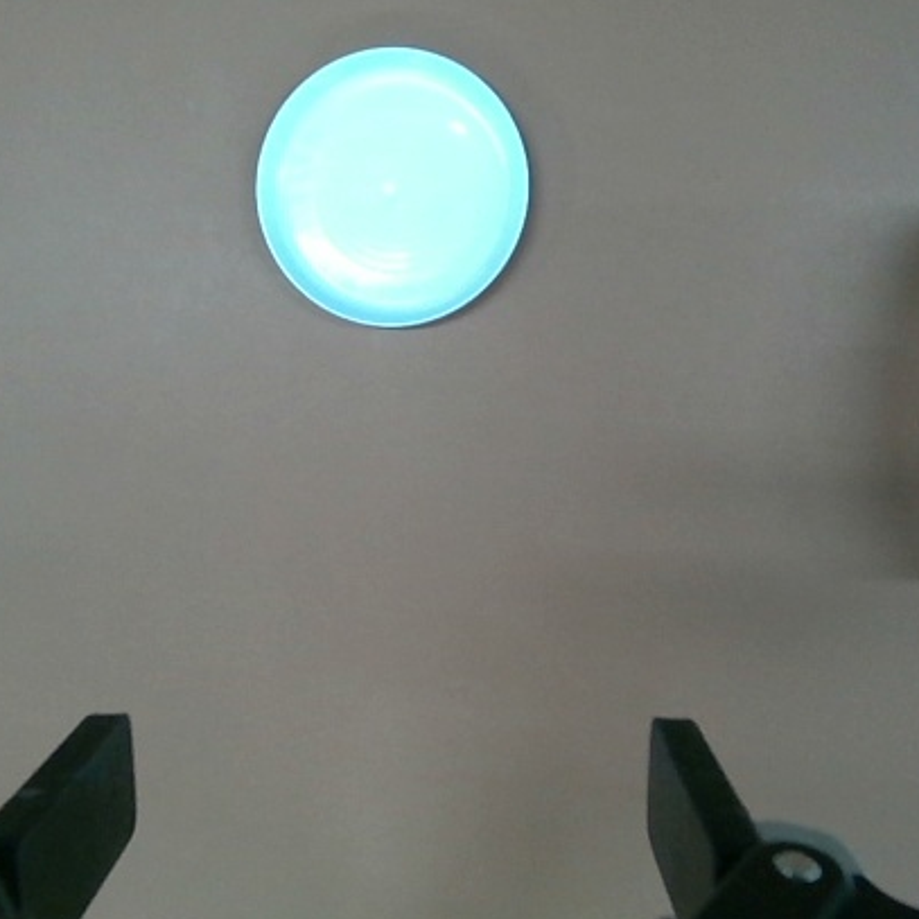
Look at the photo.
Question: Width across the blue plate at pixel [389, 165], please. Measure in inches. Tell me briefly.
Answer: Somewhere near 7.2 inches.

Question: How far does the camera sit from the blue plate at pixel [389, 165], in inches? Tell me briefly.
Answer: Somewhere near 23.6 inches.

